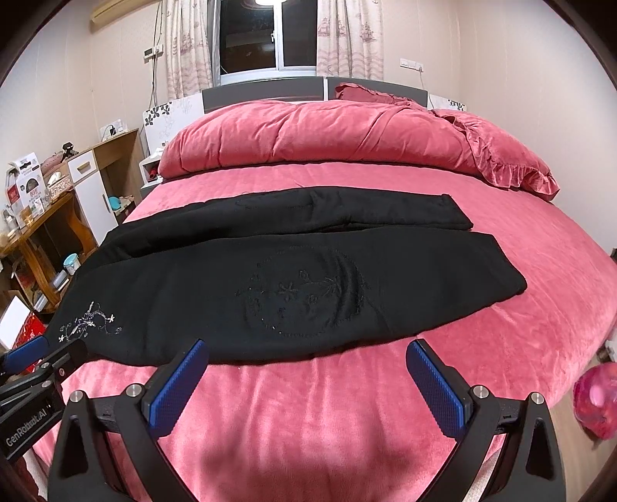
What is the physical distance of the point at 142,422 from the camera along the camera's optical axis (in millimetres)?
49

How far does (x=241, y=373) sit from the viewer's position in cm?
21.5

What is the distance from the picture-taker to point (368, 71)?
140.2 cm

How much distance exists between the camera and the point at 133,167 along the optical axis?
5.412ft

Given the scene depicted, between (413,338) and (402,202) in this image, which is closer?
(413,338)

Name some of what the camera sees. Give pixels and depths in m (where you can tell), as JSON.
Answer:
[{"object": "folded quilt", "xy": [316, 135], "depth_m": 0.628}, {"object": "wooden desk", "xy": [46, 224]}]

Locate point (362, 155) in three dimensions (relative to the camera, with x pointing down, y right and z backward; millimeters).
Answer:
(-356, 176, -667)

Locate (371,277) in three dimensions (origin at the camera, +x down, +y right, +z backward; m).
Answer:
(0.010, 0.080, -0.288)

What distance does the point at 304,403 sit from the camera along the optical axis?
7.54 inches

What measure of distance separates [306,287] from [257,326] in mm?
76

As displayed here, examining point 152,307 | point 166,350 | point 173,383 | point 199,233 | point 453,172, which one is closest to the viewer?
point 173,383

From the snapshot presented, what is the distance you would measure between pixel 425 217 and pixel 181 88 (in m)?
2.038

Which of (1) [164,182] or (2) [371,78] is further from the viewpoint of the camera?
(2) [371,78]

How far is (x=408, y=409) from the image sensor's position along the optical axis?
0.176 meters

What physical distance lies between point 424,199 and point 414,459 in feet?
1.485

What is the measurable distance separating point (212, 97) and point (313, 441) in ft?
6.741

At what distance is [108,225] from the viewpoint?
1.232 m

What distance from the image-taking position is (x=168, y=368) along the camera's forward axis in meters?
0.079
